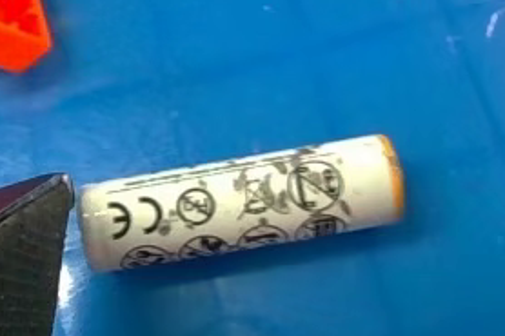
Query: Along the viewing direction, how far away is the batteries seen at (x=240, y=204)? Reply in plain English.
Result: The z-distance from the camera to the batteries seen at (x=240, y=204) is 10.7 cm.
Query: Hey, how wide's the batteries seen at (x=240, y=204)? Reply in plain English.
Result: The real-world width of the batteries seen at (x=240, y=204) is close to 1.4 cm.
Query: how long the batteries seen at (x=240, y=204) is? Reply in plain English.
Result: Based on the photo, the length of the batteries seen at (x=240, y=204) is estimated at 4.9 cm.
